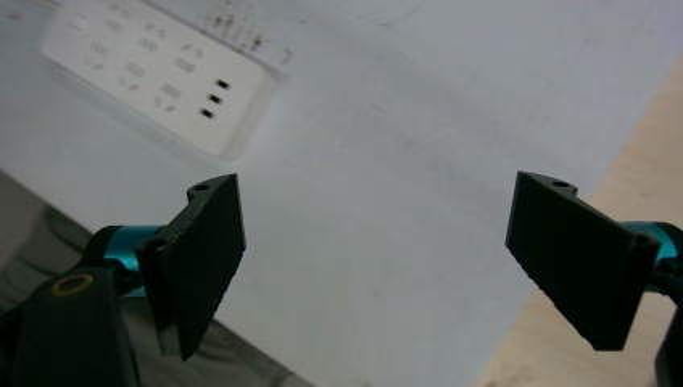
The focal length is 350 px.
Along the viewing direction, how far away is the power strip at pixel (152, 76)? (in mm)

about 306 mm

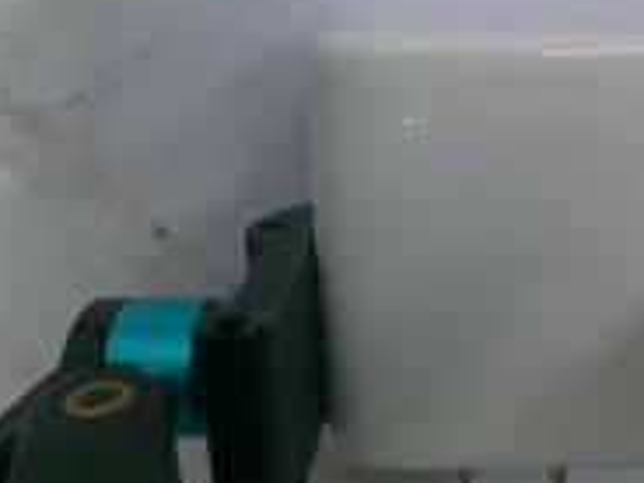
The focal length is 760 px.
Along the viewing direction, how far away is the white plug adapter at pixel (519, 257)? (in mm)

about 76 mm

